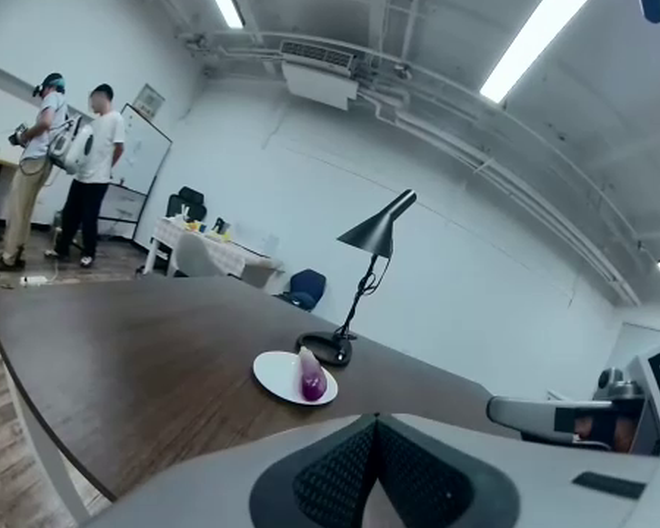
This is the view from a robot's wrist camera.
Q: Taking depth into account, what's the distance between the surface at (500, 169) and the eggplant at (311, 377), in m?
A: 2.97 meters
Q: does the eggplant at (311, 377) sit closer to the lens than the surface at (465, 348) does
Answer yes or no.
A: Yes
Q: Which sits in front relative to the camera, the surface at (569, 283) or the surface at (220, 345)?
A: The surface at (220, 345)
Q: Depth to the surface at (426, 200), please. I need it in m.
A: 2.64 meters
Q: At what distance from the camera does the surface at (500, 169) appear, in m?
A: 2.09 meters
